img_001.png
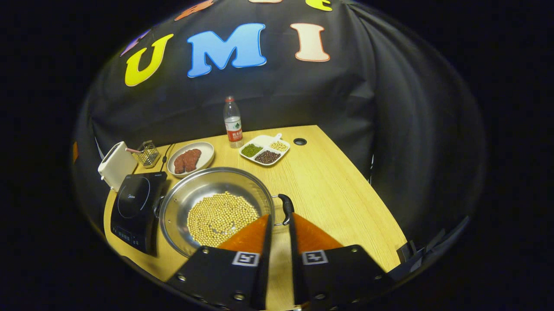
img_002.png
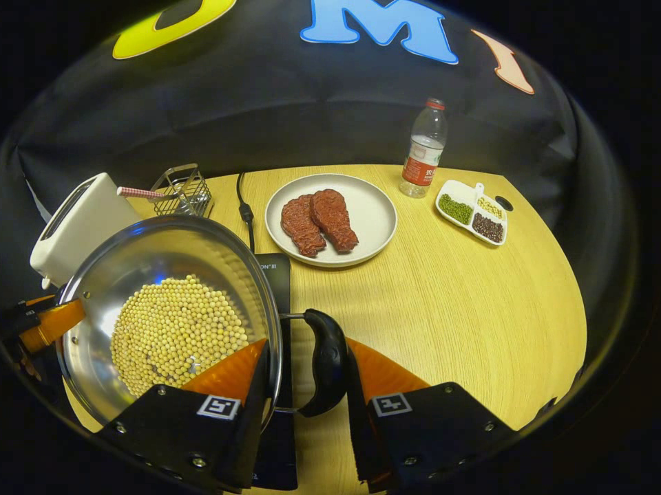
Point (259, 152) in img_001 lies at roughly 48.7 cm from the camera.
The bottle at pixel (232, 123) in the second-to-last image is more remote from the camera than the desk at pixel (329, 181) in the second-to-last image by 9.3 cm.
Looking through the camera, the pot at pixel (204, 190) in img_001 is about 30.4 cm away.
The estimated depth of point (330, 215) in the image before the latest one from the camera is 28.7 cm.
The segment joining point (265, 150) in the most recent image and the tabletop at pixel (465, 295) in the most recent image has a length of 48.6 cm.
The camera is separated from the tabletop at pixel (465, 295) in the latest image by 27.4 cm.
